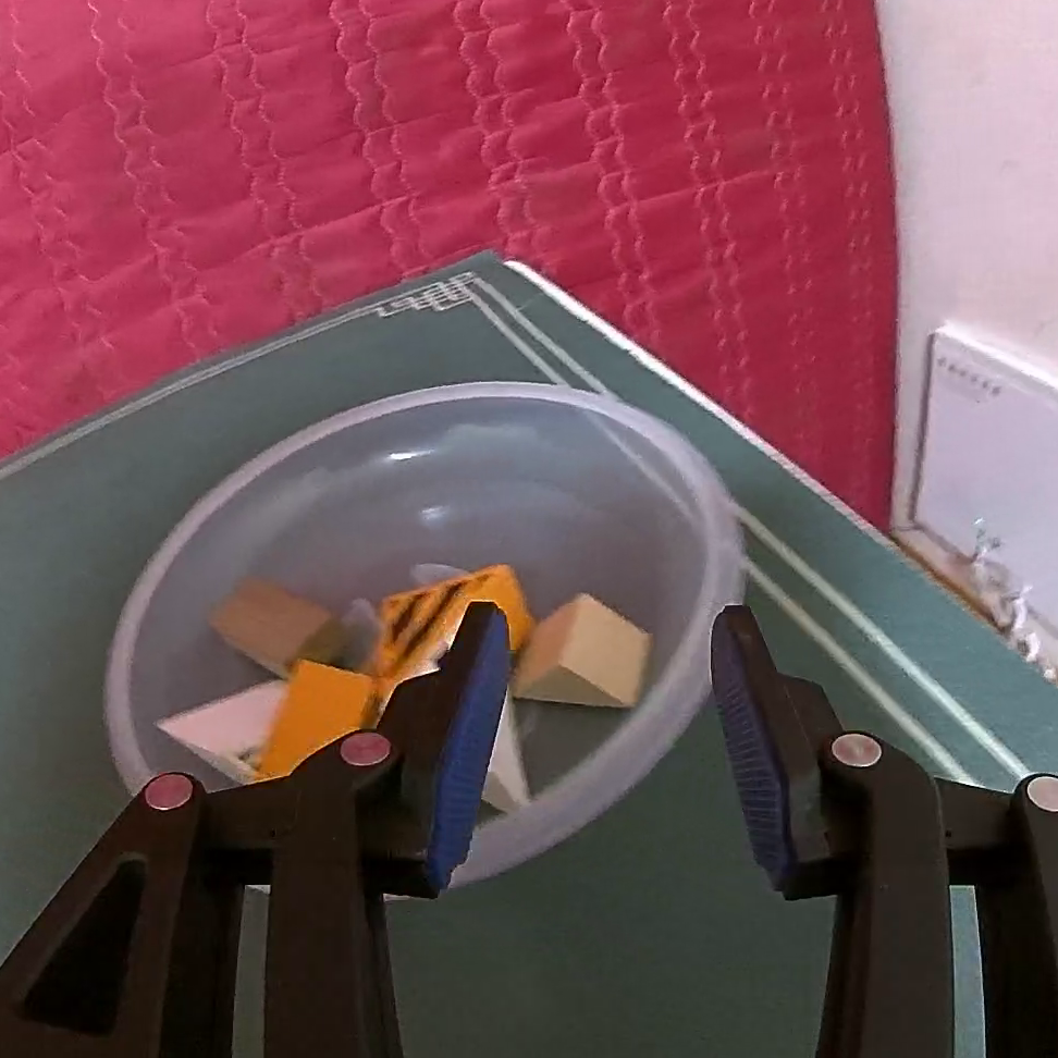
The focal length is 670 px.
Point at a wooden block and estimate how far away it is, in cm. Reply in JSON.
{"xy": [581, 654], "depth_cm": 18.7}
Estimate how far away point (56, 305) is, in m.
0.418
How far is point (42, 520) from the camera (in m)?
0.330
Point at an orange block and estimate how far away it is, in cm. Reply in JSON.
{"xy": [328, 704], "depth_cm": 16.1}
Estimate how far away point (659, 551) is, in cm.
23.1
